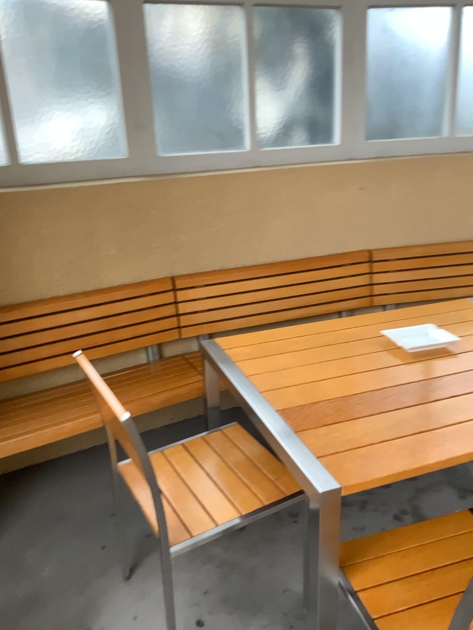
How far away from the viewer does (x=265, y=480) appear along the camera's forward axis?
1.57 metres

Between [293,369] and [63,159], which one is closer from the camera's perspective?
[293,369]

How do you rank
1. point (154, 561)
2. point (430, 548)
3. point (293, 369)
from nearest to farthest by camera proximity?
point (430, 548)
point (293, 369)
point (154, 561)

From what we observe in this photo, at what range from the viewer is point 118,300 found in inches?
95.6

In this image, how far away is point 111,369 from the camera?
8.00 feet

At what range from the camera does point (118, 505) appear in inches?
81.3

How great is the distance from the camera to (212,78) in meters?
2.55

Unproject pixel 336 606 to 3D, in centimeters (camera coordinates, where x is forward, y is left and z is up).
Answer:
(120, -22, -65)

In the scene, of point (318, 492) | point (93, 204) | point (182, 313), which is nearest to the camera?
point (318, 492)

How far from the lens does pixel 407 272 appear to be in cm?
292

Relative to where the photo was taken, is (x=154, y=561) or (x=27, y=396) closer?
(x=154, y=561)

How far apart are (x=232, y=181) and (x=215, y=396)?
1.14m

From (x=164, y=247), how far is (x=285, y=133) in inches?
35.5

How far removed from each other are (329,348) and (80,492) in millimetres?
1262

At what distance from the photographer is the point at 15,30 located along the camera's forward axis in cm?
213

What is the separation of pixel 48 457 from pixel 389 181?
7.11 feet

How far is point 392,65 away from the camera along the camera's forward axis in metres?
2.82

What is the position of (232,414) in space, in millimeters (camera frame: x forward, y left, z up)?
(2570, 18, -478)

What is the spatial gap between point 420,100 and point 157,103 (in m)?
1.43

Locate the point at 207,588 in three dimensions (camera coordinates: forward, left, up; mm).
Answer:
(1773, 96, -904)

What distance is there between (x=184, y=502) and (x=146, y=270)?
4.25 feet

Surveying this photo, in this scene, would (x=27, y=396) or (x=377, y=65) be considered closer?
(x=27, y=396)

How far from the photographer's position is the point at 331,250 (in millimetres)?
2877
